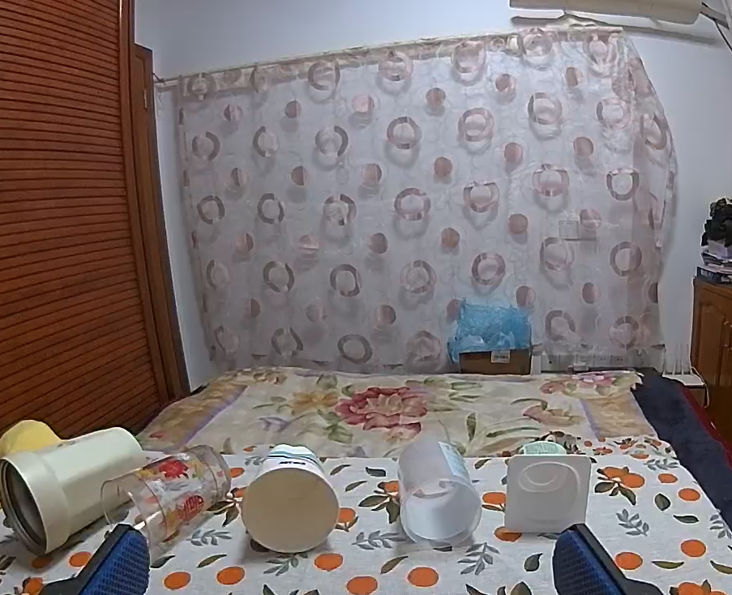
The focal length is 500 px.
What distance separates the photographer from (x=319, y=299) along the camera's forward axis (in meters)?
2.361

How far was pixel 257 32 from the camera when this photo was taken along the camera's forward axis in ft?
7.390

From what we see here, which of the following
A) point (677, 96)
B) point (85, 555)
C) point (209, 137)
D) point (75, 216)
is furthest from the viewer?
point (209, 137)

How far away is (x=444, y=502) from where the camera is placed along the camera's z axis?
1.090ft

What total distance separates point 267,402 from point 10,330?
75.6 cm

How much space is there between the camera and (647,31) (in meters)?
1.859

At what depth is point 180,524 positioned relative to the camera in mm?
350

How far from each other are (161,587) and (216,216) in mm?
2270

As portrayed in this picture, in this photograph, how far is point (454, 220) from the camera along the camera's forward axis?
2198mm

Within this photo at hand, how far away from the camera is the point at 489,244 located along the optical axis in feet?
7.154

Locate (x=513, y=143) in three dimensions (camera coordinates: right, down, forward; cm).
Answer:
(64.6, -70.4, 208.6)

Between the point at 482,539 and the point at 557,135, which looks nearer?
the point at 482,539

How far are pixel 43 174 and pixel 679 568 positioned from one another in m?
1.363

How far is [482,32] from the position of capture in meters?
2.034

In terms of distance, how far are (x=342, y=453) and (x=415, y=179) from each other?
144.5cm

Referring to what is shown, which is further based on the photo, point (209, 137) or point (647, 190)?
point (209, 137)

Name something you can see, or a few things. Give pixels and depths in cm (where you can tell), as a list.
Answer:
- square-faced white cup [546, 502]: 32.9 cm
- clear plastic cup [434, 498]
- white paper cup [290, 507]: 33.2 cm

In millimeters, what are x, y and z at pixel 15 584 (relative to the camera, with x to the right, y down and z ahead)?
(-284, 215, 276)
